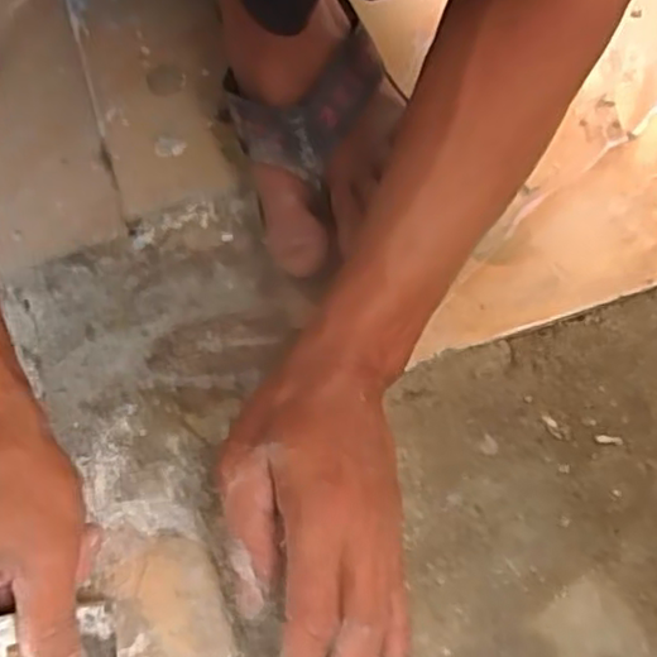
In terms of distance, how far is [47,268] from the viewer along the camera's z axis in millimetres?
480

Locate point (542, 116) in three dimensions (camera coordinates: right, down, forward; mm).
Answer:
(102, -99, 374)

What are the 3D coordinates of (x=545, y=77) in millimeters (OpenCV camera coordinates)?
(100, -115, 365)

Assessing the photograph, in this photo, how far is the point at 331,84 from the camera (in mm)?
458

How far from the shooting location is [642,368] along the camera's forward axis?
424 mm

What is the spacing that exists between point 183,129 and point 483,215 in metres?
0.223

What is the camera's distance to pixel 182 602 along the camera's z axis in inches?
15.25

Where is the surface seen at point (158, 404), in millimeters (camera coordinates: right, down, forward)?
(-87, 40, 430)

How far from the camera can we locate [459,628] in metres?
0.371

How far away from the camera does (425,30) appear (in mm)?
544

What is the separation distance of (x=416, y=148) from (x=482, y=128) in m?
0.032

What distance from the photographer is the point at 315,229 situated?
44.2 cm

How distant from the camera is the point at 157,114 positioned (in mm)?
529

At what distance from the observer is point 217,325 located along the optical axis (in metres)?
0.453

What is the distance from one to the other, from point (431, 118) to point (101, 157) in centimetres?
23.5
